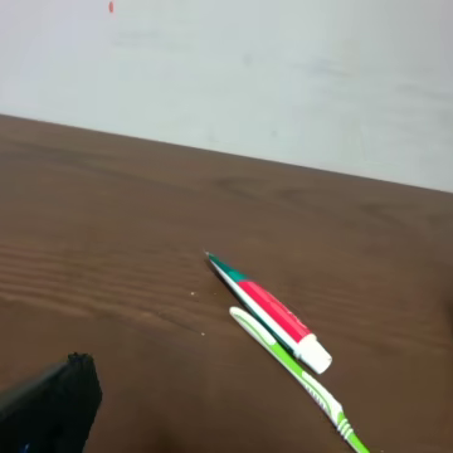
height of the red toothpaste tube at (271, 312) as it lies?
It stands 2.1 cm high.
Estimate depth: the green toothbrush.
27.4 cm.
